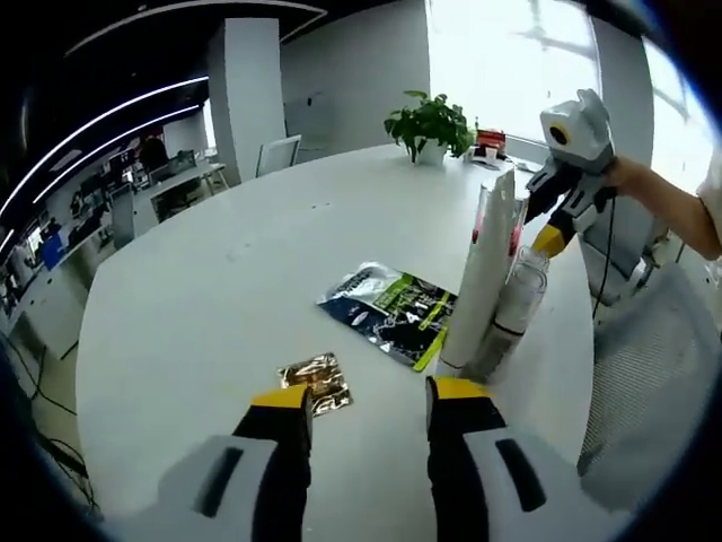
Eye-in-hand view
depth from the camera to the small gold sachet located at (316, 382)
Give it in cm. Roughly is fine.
21 centimetres, roughly.
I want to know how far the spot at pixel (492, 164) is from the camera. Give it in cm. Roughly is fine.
Roughly 104 centimetres from the viewpoint.
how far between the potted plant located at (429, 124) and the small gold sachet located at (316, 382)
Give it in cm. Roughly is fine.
Around 92 centimetres, point to point.
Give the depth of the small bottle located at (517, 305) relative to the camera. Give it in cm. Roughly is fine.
Roughly 14 centimetres from the viewpoint.
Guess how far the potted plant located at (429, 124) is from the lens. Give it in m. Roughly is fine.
That's 0.77 metres.
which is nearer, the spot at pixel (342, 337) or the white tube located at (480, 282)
The white tube located at (480, 282) is nearer.
